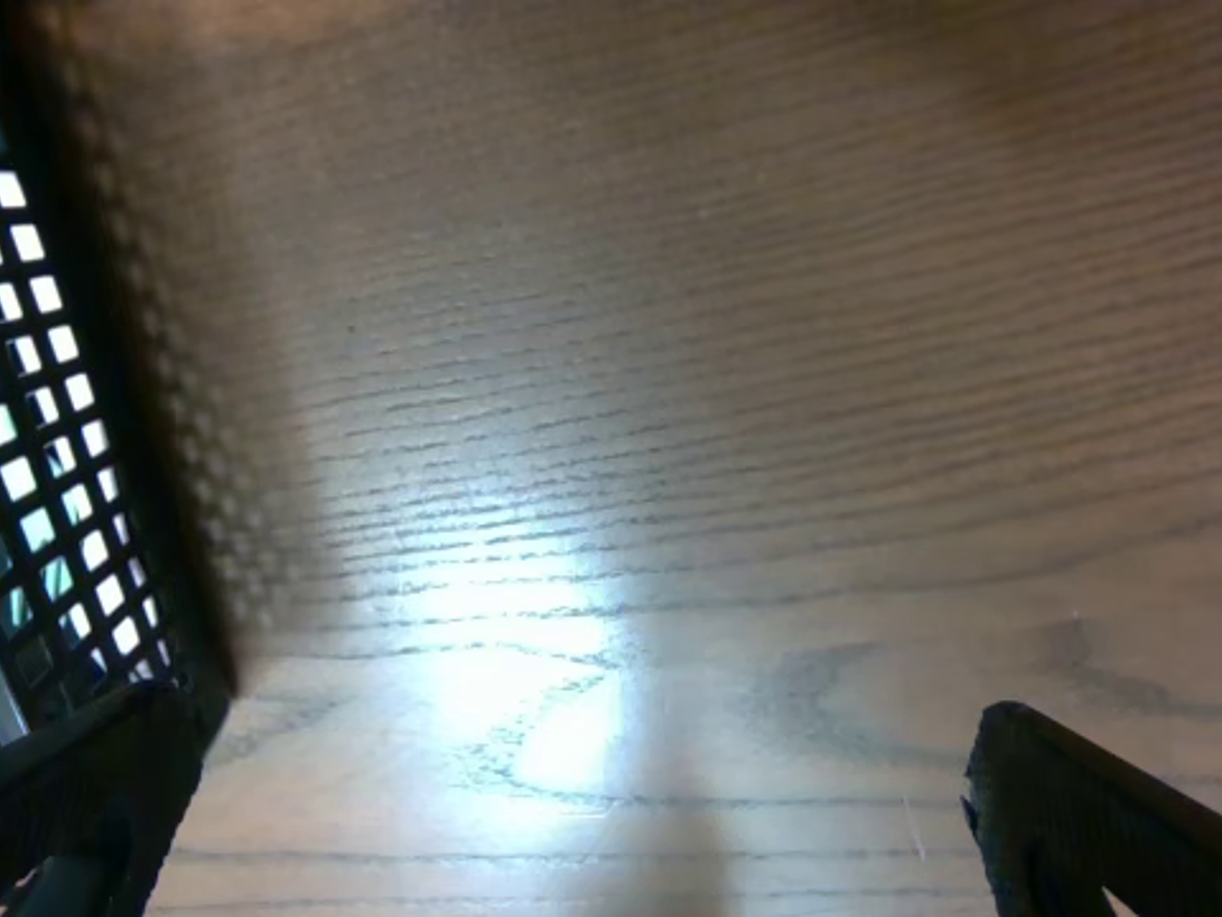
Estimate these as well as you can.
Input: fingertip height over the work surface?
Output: The fingertips are 13.4 centimetres off the work surface.
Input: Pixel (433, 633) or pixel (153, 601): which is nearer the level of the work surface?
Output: Of pixel (433, 633) and pixel (153, 601), pixel (433, 633) is lower.
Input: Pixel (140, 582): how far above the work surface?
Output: Measured up from the work surface, pixel (140, 582) is at 2.5 centimetres.
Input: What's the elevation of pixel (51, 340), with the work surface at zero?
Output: Measured up from the work surface, pixel (51, 340) is at 2.8 centimetres.
